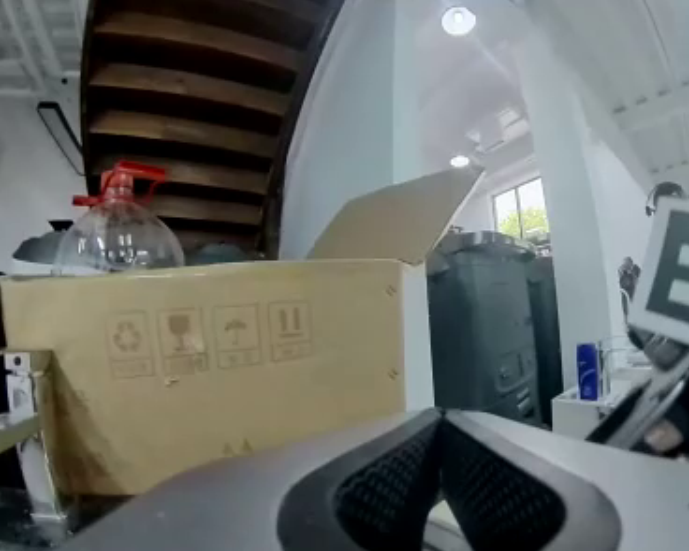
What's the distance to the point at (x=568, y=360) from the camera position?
96.0 cm.
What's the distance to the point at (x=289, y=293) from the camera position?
35.3 cm.
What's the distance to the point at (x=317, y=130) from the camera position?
166.0 cm.
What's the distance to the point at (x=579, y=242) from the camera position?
92.7 cm.
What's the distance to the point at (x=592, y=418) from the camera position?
46.3 cm.
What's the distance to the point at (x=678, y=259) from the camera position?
6.3 cm.
